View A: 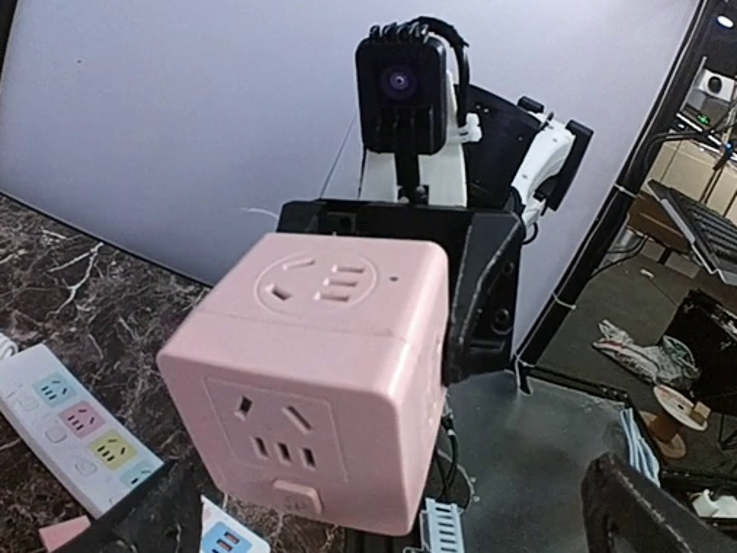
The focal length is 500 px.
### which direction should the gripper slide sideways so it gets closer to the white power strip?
Left

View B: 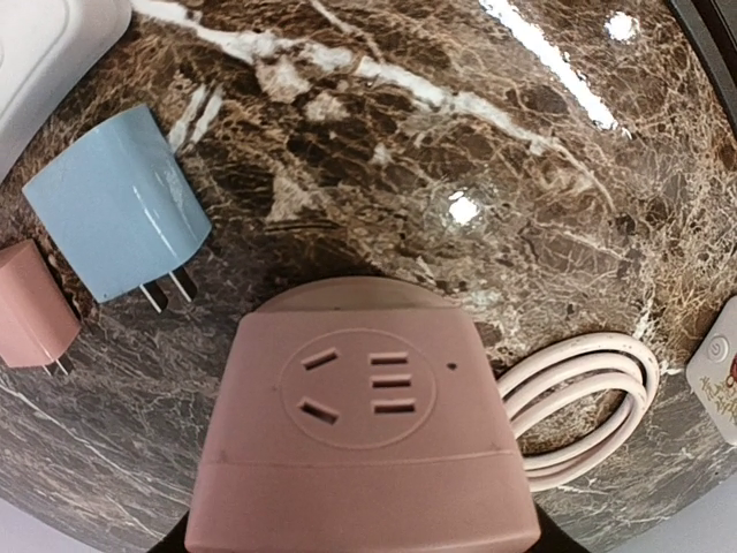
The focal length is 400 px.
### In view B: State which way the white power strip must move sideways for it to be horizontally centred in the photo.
Right

